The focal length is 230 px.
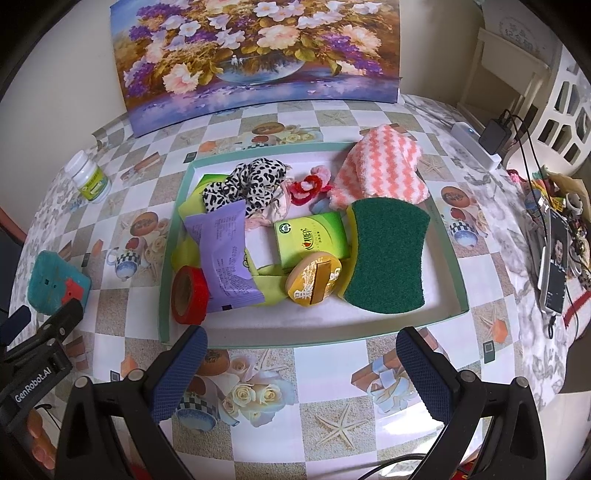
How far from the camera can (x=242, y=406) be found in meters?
0.17

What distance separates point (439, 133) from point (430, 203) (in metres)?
0.24

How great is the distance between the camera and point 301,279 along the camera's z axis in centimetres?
17.4

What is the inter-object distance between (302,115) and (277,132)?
0.07 m

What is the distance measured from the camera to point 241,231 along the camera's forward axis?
0.19 metres

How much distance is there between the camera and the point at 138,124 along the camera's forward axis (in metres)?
0.34

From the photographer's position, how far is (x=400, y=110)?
1.148 ft

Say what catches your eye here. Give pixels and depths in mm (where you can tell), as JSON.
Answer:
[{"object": "shallow rectangular tray", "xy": [312, 338], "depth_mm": 193}, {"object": "floral painting", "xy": [259, 55]}]

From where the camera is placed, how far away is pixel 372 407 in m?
0.17

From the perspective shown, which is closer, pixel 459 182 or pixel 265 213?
pixel 265 213

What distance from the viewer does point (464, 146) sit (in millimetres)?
313

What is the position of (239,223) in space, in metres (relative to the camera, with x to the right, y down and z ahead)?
(-0.051, -0.031, 0.185)

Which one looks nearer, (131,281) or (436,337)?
(436,337)

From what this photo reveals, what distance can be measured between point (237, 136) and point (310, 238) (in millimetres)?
244

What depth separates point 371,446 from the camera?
14.7 centimetres

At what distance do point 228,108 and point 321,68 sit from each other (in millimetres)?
200

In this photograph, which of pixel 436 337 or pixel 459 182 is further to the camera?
pixel 459 182

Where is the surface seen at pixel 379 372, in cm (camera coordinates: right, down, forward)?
(7.3, 10.2, 18.0)
